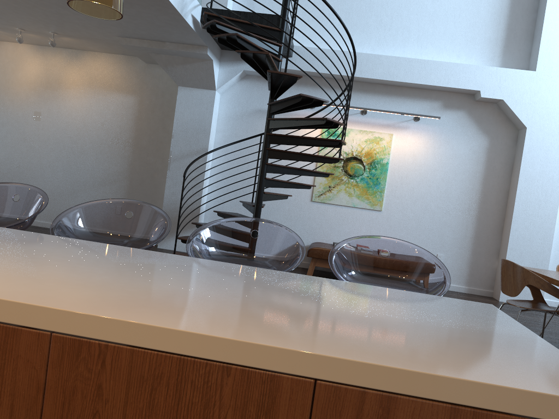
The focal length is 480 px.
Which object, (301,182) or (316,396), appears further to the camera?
(301,182)

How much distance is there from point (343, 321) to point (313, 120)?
459cm

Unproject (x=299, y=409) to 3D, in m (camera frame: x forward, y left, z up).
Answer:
(0.97, -0.04, -0.40)

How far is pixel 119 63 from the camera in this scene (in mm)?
7900

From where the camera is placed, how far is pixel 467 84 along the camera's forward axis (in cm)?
703

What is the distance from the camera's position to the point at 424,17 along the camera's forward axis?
24.1ft

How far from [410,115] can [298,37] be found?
2.13m

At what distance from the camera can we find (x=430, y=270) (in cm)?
219

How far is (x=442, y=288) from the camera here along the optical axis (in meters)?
2.00

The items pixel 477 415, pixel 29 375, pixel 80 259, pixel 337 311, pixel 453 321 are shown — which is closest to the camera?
pixel 477 415

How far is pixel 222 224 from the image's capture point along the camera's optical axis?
2.33 metres

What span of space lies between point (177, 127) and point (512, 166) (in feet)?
16.8

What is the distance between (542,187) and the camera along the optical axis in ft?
22.8

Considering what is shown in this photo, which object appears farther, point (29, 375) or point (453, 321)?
point (453, 321)

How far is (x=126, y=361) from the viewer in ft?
3.29

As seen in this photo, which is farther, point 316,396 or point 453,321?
point 453,321

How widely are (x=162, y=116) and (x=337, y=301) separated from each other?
6.95m

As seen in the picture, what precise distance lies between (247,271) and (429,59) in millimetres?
6609

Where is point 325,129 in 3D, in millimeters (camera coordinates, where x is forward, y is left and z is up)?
(7556, -711, 1248)

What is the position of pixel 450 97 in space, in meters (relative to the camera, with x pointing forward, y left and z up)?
(7.35, -2.59, 1.70)

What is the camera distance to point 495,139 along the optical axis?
7.29 meters

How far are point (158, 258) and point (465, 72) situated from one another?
6502 millimetres

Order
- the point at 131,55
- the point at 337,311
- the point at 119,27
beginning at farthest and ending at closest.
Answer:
the point at 131,55, the point at 119,27, the point at 337,311
